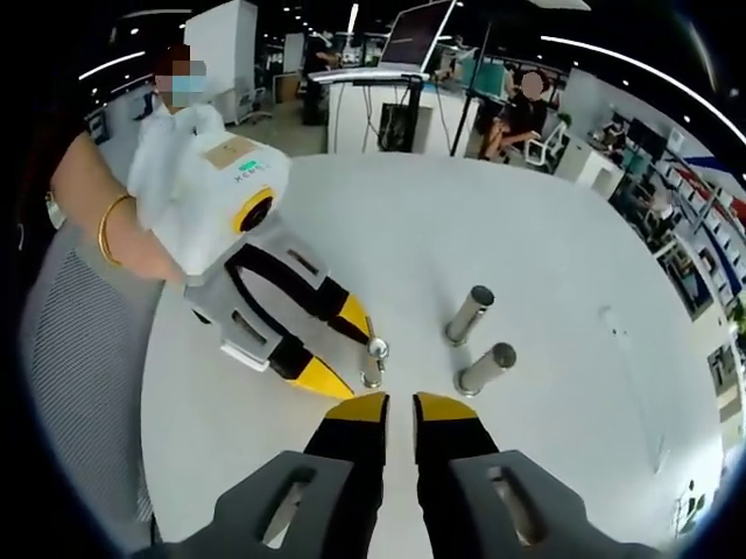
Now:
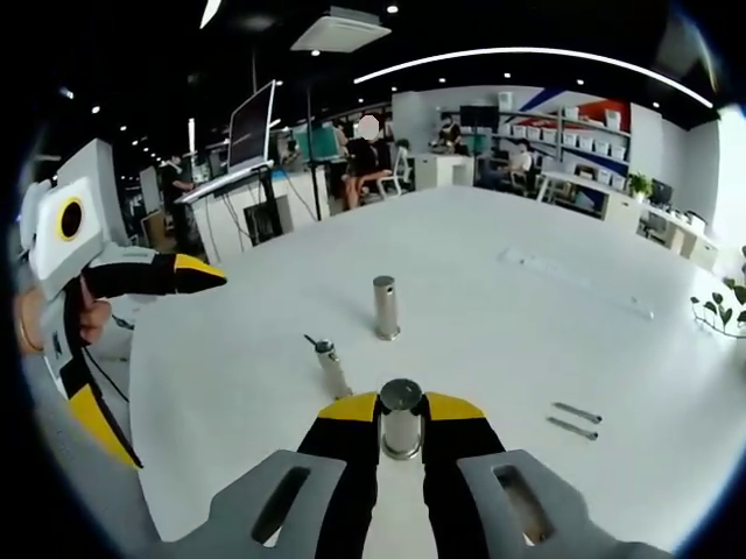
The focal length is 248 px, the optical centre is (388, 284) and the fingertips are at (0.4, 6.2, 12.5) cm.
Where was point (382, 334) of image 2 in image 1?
[450, 337]
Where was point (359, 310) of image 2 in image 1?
[444, 299]
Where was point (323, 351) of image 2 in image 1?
[373, 355]
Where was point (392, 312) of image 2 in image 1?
[471, 330]
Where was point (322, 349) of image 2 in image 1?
[372, 354]
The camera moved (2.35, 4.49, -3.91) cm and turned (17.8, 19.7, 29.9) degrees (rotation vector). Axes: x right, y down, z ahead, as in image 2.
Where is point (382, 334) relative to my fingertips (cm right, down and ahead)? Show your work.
In image 1: (450, 337)
Lens distortion: small
Corrected for the turn = (450, 337) rotated by (-17.8, -19.7, -29.9) degrees = (408, 399)
Parallax in y = 399 - 334 = 65 px
Pixels from centre = 399 - 284 = 115 px
Depth = (focal length * move down - pixels from centre * move ahead) / parallax = (248 * 4.49 - 115 * (-3.91)) / 65 = (1113.52 - (-449.65)) / 65 = 1563.17 / 65 = 24.0 cm
Right of the camera = (x - centre x) * depth / focal length = (382 - 388) * 24.0 / 248 = -0.6 cm
Down from the camera = (y - centre y) * depth / focal length = (334 - 284) * 24.0 / 248 = 4.8 cm
From the fingertips = (right, down, depth) - fingertips = (-0.6, 4.8, 24.0) - (0.4, 6.2, 12.5) = (-1.0, -1.4, 11.5) cm
Between the fingers? no
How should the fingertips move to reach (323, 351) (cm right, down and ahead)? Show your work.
In image 1: (373, 355)
Lens distortion: small
Corrected for the turn = (373, 355) rotated by (-17.8, -19.7, -29.9) degrees = (347, 477)
Parallax in y = 477 - 351 = 126 px
Pixels from centre = 477 - 284 = 193 px
Depth = (focal length * move down - pixels from centre * move ahead) / parallax = (248 * 4.49 - 193 * (-3.91)) / 126 = (1113.52 - (-754.63)) / 126 = 1868.15 / 126 = 14.8 cm
Right of the camera ≈ -4.1 cm
Down from the camera ≈ 4.2 cm
From the fingertips = (right, down, depth) - fingertips = (-4.1, 4.2, 14.8) - (0.4, 6.2, 12.5) = (-4.5, -2.0, 2.3) cm
Between the fingers? no
